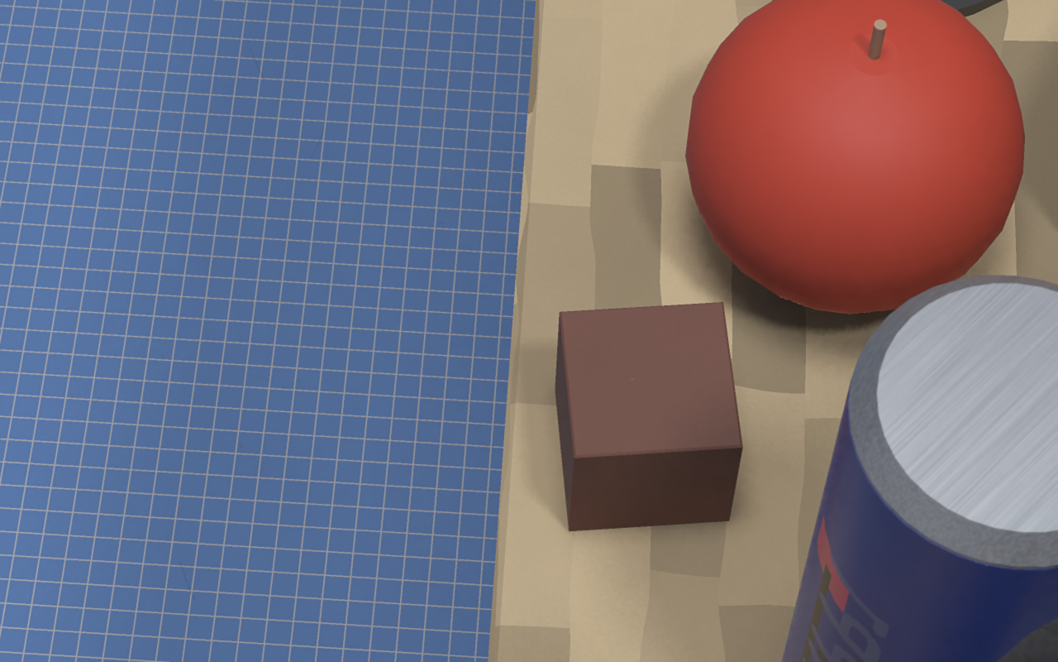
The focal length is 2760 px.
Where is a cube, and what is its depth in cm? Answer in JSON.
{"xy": [646, 416], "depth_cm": 54.9}
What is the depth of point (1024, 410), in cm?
43.6
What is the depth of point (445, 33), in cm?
167.7
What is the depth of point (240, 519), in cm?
150.9
